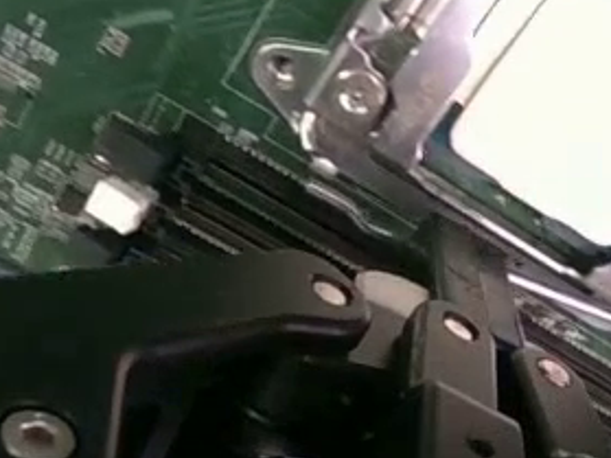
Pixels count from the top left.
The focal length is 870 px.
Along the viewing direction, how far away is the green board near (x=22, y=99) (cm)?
16.1 centimeters, roughly.

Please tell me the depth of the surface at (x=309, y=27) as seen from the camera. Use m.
0.150 meters from the camera.

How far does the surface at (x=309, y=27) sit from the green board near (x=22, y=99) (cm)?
It's about 5.3 centimeters.

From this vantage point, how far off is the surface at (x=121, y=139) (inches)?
5.7 inches or so.

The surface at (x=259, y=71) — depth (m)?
I'd say 0.153 meters.

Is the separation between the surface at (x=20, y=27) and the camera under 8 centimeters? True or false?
False

